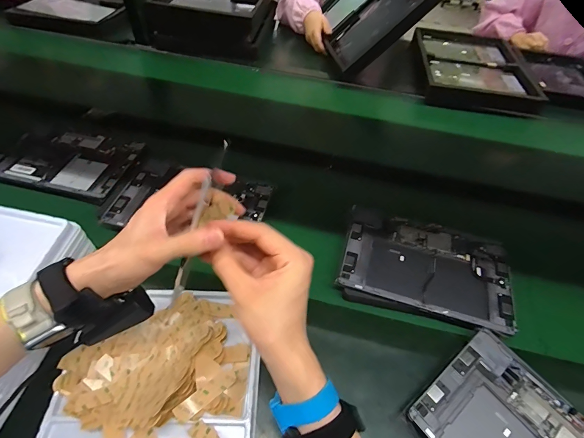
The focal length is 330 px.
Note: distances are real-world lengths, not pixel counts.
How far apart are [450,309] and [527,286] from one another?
18.1cm

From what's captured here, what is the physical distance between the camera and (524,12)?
1150mm

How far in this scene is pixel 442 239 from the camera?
561 mm

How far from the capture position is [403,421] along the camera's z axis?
394 millimetres

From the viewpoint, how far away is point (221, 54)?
0.992 metres

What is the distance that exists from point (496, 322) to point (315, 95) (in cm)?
74.2

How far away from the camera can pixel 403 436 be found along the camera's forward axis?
39.2 cm

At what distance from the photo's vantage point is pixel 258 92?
0.964m

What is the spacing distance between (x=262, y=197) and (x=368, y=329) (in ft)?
0.936

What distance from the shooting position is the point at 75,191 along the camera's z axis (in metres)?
0.582

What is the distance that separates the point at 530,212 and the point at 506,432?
442 mm

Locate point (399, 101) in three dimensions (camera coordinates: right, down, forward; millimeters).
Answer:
(296, -324, 908)

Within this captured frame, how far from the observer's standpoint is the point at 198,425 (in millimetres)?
380

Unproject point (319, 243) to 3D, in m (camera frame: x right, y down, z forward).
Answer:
(0.047, 0.041, 0.561)

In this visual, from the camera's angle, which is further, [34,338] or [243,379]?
[243,379]

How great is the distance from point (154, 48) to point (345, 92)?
57.7 centimetres

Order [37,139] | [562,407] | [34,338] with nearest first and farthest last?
[34,338]
[562,407]
[37,139]

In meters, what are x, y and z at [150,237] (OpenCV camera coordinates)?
(-0.122, 0.016, 0.284)

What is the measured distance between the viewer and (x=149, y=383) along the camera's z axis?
1.316 feet

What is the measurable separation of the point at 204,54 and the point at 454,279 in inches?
36.04

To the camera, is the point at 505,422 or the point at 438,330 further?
the point at 438,330

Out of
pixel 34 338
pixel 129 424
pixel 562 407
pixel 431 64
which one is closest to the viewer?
pixel 34 338

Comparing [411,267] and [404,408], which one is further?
[411,267]
